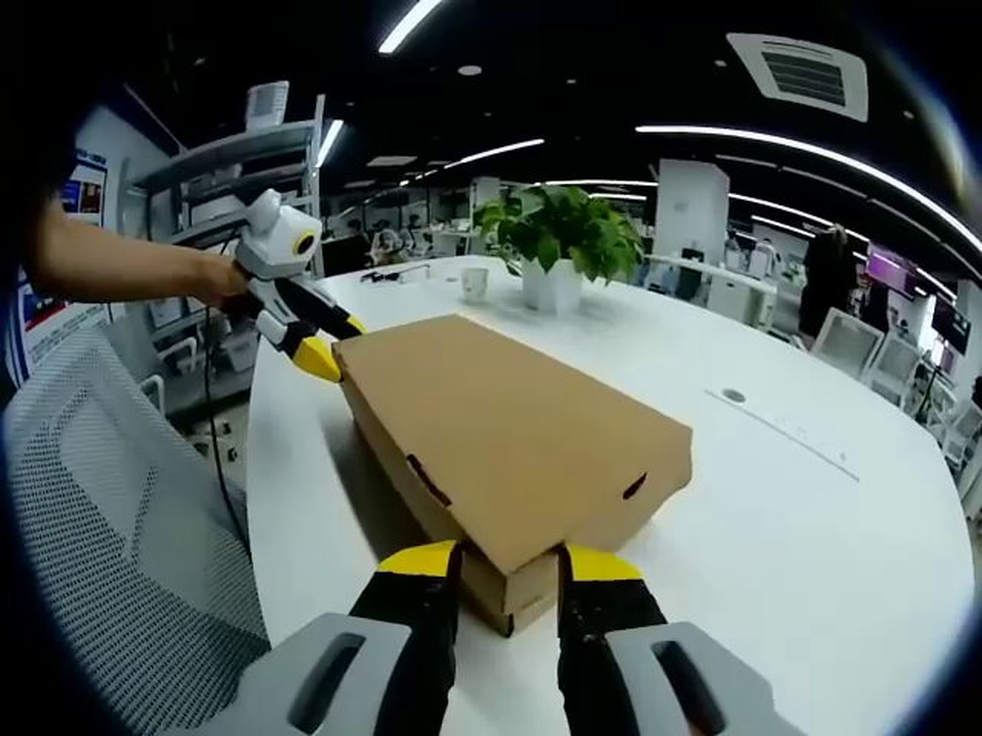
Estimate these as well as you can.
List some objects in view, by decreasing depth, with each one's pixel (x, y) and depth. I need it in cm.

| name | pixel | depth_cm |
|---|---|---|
| white chair | [763, 258] | 365.9 |
| white paper cup | [474, 279] | 76.0 |
| green potted plant | [560, 236] | 58.7 |

